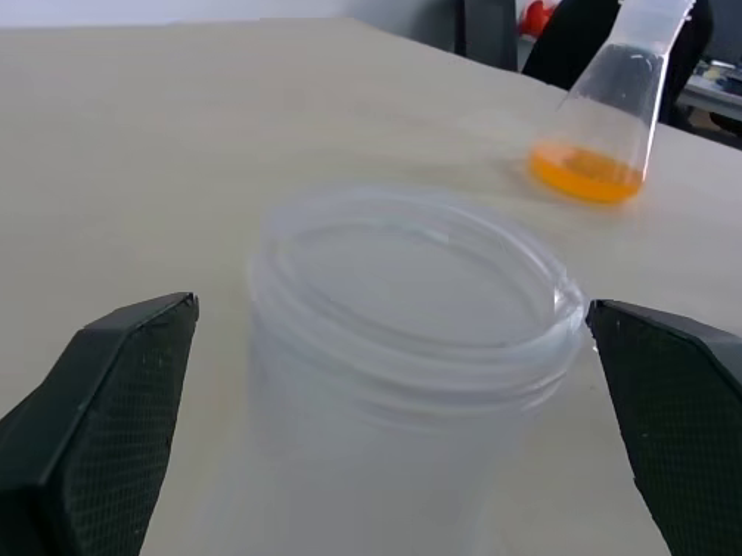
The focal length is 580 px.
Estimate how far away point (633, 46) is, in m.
0.390
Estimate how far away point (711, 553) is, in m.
0.068
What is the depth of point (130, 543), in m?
0.072
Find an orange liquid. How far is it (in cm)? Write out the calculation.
Location: (587, 174)
Opposite edges: (529, 158), (638, 189)
Size in pixels = √((638 - 529)² + (189 - 158)²) = 113 px
Real size ≈ 8.7 cm
Distance from the camera = focal length · real size / size in pixels = 580 · 8.7 / 113 = 44.7 cm
